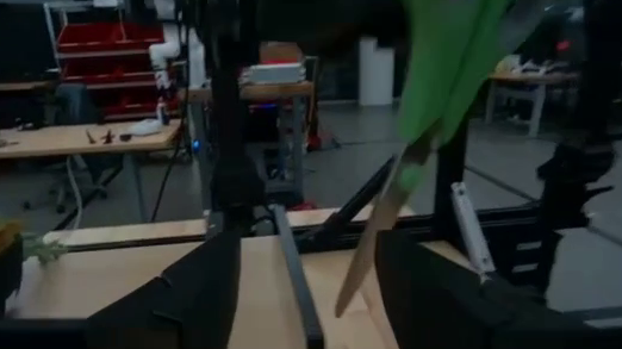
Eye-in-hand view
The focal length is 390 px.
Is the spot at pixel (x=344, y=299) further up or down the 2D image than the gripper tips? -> Down
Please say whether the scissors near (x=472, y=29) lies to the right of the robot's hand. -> Yes
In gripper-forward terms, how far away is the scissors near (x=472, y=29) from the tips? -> 3.3 cm
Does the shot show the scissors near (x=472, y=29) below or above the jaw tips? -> Above
